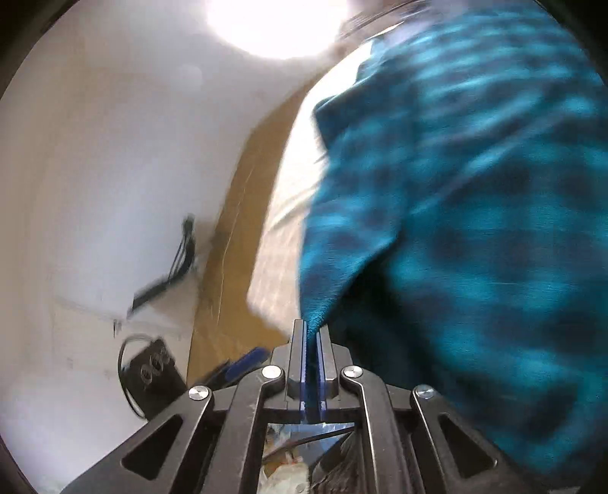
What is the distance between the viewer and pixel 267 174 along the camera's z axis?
1552 millimetres

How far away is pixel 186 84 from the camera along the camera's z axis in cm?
166.2

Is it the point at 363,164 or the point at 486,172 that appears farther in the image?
the point at 363,164

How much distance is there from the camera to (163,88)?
5.180 ft

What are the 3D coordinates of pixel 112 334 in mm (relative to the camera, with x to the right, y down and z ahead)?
(-2066, 757, 1779)

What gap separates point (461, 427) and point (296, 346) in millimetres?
76

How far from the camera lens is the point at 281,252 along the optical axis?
1.232 ft

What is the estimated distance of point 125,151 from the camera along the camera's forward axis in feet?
5.14

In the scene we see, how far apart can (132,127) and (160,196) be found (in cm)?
82.9

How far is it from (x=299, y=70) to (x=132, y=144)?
1.69 meters

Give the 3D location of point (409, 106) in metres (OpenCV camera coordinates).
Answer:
(0.116, -0.175, 0.200)

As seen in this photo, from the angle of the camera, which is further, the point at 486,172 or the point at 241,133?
the point at 241,133

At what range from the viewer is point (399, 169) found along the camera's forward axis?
0.642 feet

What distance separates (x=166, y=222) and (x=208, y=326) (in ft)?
3.64

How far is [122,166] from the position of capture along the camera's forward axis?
159.4cm

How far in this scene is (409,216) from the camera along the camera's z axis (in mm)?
178

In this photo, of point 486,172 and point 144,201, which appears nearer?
point 486,172
